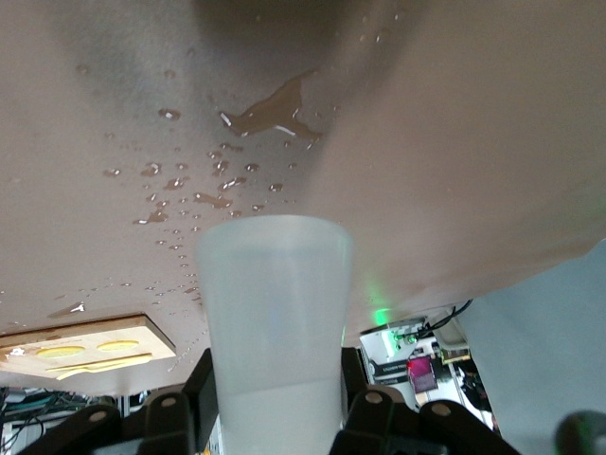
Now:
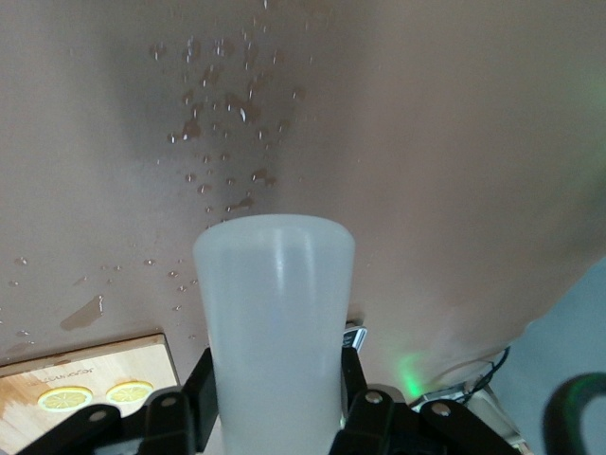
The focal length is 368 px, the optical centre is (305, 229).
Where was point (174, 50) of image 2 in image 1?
[130, 169]
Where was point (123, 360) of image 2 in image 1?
[109, 334]
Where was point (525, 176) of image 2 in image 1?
[519, 216]
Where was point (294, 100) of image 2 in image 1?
[270, 191]
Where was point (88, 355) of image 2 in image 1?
[77, 332]
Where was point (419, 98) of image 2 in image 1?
[414, 180]
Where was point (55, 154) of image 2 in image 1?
[13, 238]
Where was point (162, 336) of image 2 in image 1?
[144, 318]
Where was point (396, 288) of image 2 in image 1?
[370, 280]
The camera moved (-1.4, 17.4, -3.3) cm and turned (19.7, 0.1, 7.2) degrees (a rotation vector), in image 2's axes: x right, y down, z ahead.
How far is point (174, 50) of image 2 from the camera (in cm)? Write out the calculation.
In image 1: (130, 169)
Lens distortion: small
Without the rotation = (130, 169) rotated by (-19.7, -0.1, -7.2) degrees = (129, 320)
Shift in y = 320 - 50 = 270 px
Pixels from centre = 320 - 229 = 91 px
Depth = (focal length * move down - pixels from centre * move ahead) / shift = (368 * 17.4 - 91 * (-3.3)) / 270 = (6403.2 - (-300.3)) / 270 = 6703.5 / 270 = 24.8 cm
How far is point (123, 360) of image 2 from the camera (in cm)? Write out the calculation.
In image 1: (109, 334)
Lens distortion: small
Without the rotation = (109, 334) rotated by (-19.7, -0.1, -7.2) degrees = (96, 524)
Shift in y = 524 - 360 = 164 px
Pixels from centre = 524 - 229 = 295 px
Depth = (focal length * move down - pixels from centre * move ahead) / shift = (368 * 17.4 - 295 * (-3.3)) / 164 = (6403.2 - (-973.5)) / 164 = 7376.7 / 164 = 45.0 cm
